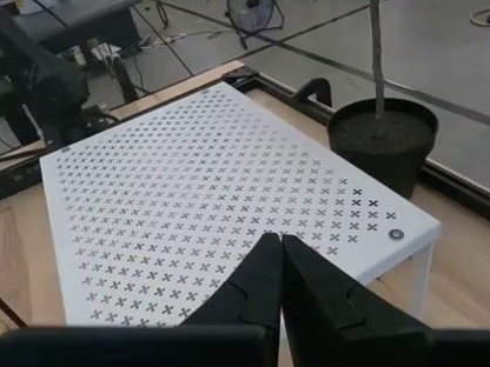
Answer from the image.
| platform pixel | x=220, y=194 |
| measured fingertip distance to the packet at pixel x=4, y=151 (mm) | Not in this picture |
